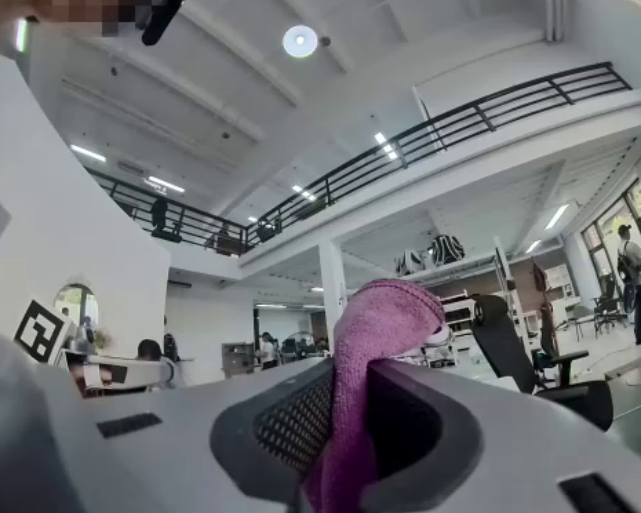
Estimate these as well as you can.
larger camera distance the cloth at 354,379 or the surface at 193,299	surface at 193,299
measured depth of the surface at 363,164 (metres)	3.06
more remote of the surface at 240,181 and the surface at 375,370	surface at 240,181
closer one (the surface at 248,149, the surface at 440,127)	surface at 440,127
